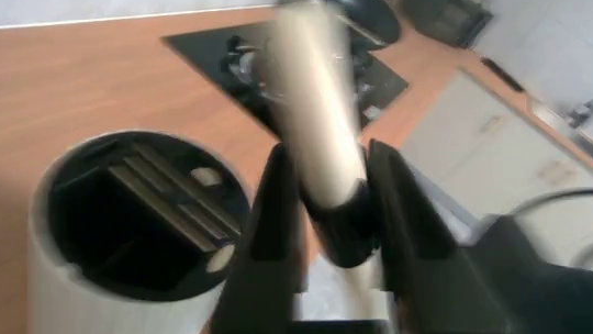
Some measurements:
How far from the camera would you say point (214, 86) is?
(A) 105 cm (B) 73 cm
B
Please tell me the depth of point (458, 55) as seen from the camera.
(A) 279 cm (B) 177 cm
B
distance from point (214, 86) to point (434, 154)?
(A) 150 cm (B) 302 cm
A
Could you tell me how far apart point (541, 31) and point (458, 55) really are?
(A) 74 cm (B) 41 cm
B
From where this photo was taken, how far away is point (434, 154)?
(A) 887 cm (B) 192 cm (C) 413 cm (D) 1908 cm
B
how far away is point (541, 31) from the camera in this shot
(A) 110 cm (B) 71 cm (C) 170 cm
C
